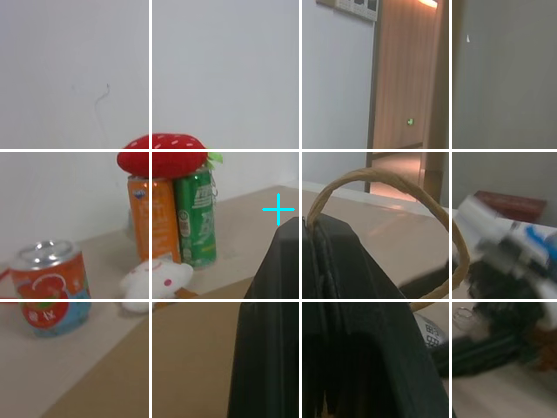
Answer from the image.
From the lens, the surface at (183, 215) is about 48.2 cm away.
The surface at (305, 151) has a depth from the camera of 102.0 cm.
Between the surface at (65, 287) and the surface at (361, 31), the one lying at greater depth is the surface at (361, 31).
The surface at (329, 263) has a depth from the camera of 6.9 cm.
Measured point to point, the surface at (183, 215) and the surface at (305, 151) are 60.6 cm apart.
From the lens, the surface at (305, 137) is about 101.1 cm away.
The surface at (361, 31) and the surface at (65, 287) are 115.8 cm apart.
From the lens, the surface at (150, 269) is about 41.3 cm away.
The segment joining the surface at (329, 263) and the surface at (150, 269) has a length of 38.6 cm.
